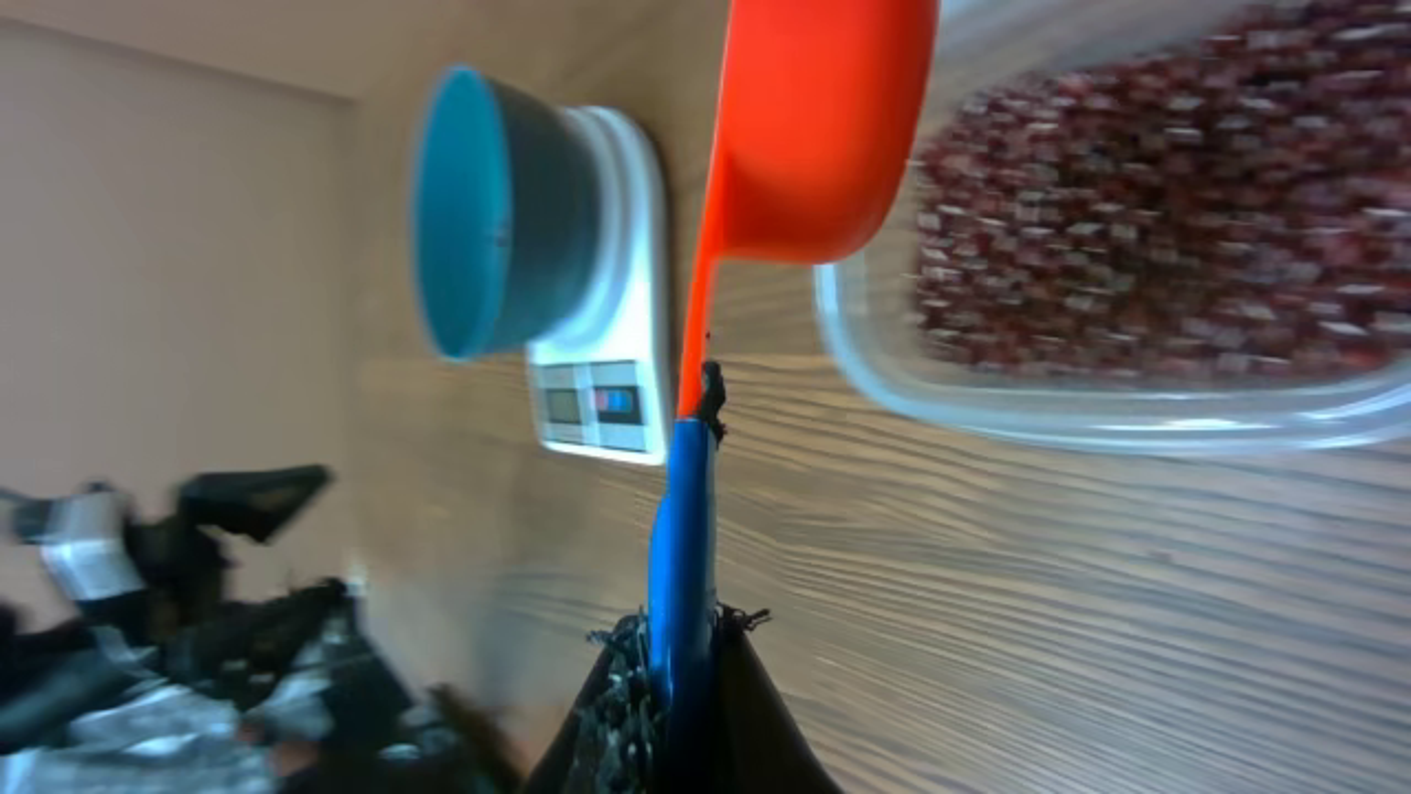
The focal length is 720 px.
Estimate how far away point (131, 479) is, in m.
0.922
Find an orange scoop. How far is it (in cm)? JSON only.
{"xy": [825, 56], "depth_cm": 11.3}
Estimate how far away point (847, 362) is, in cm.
22.0
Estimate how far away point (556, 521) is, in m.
0.551
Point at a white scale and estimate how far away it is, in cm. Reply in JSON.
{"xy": [600, 376], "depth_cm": 45.0}
